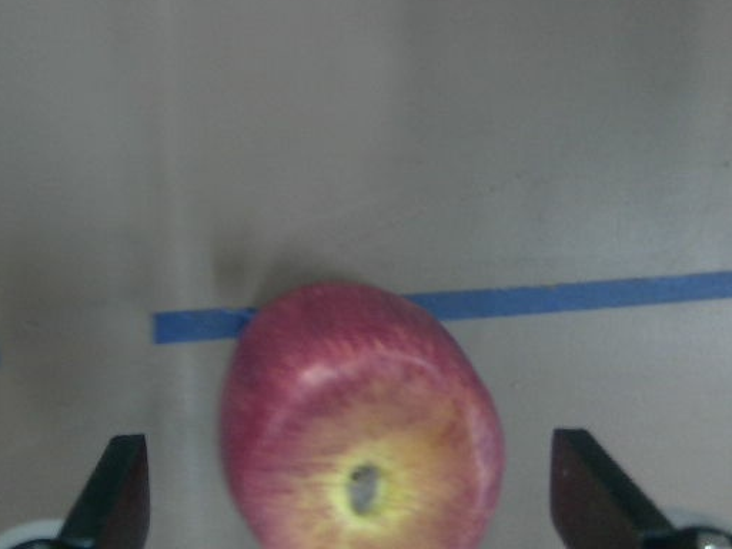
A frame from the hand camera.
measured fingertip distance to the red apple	6 millimeters.
